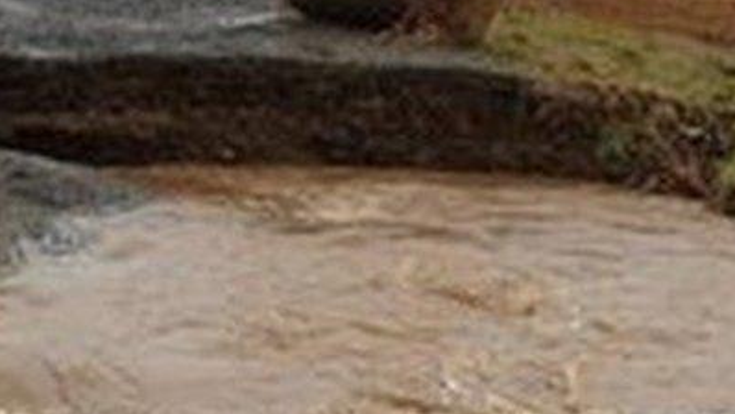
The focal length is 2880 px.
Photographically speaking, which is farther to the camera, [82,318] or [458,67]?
[458,67]

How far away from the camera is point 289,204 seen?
1665 centimetres

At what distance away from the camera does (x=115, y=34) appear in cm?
1842

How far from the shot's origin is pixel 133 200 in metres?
16.1

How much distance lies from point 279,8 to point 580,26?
112 inches

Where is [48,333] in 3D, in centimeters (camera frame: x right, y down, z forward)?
(-144, 57, 1303)

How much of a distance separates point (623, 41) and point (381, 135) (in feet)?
13.1

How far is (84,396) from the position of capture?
1216cm

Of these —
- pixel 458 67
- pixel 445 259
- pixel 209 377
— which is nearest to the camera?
pixel 209 377

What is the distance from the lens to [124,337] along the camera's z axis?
1314 cm

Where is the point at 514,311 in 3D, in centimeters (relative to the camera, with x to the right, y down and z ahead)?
(74, 52, 1445)

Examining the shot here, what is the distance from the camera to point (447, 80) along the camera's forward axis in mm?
18407

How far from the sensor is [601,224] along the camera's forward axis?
16845 millimetres

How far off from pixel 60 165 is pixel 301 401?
453 cm

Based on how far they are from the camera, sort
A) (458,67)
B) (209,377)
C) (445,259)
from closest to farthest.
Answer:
(209,377)
(445,259)
(458,67)

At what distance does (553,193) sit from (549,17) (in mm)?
5166

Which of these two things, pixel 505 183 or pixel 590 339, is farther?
pixel 505 183

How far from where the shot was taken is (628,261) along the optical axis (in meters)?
15.9

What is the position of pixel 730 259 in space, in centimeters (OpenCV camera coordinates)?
(203, 29, 1614)

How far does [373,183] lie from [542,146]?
1.43 m

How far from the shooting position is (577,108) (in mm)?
18502

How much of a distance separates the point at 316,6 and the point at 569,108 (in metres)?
2.22
